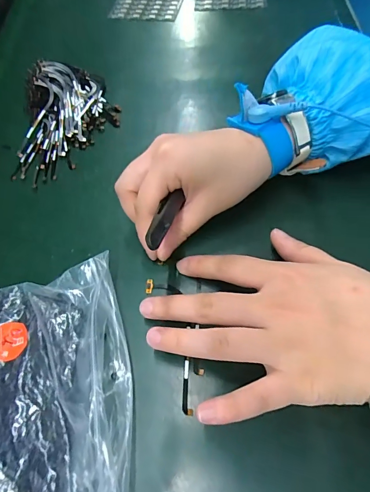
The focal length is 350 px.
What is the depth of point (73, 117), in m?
0.31
